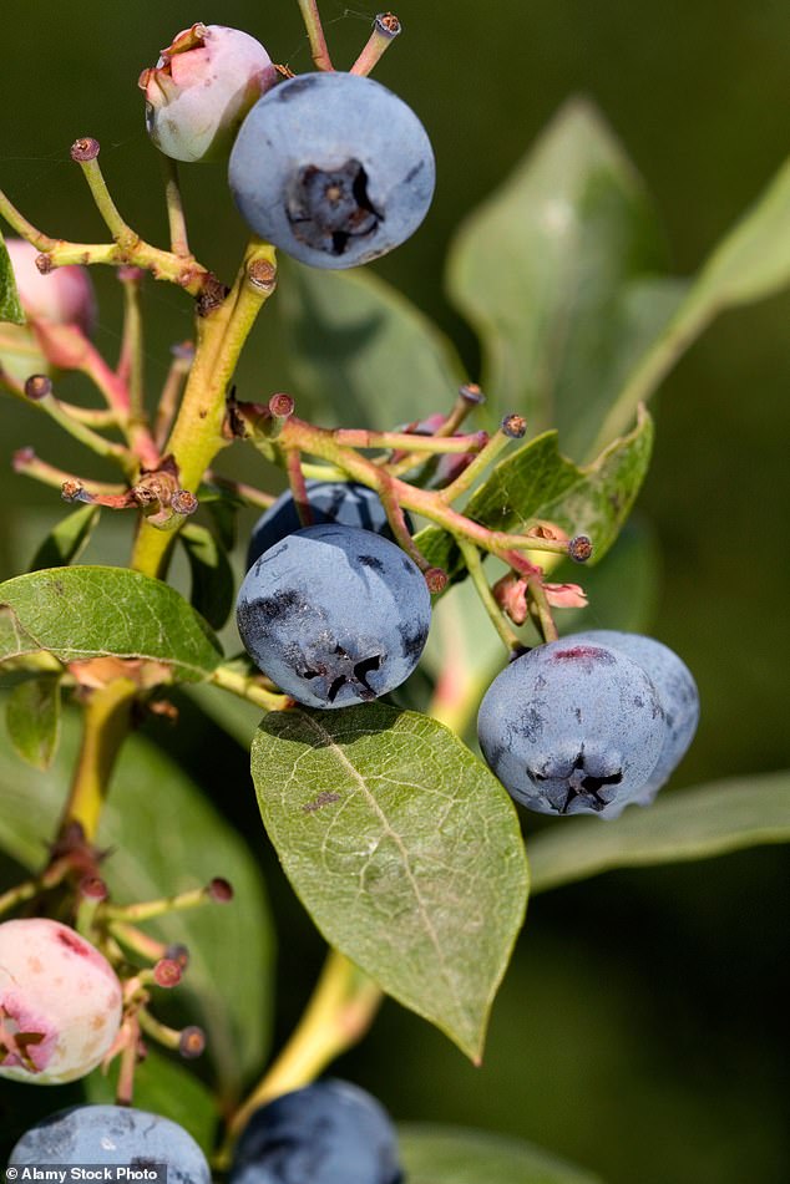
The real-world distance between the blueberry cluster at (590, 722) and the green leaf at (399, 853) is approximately nineteen millimetres.
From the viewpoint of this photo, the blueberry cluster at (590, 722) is one hundred fifty-five millimetres away.
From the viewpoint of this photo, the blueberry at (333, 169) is one hundred forty-two millimetres away.
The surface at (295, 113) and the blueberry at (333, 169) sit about five millimetres from each other.
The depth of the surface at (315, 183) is one hundred forty-two millimetres.
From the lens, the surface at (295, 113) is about one hundred forty-two millimetres away.
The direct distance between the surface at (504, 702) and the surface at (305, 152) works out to forty-seven millimetres.
